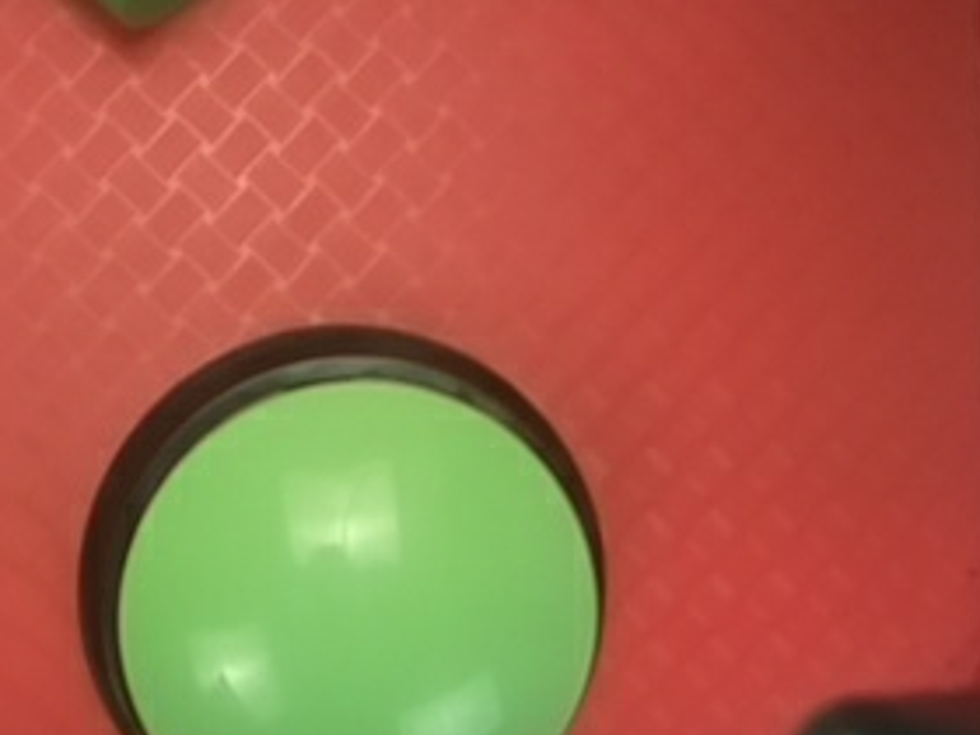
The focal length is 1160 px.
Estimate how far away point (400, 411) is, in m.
0.170
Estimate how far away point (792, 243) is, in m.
0.212
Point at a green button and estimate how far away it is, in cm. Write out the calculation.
Location: (355, 603)
Edges: (82, 591), (603, 591)
Size in pixels = 603 - 82 = 521 px
Physical size ≈ 7.9 cm
Distance = focal length × physical size / size in pixels = 1160 × 7.9 / 521 = 17.6 cm
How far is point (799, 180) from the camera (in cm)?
21.1
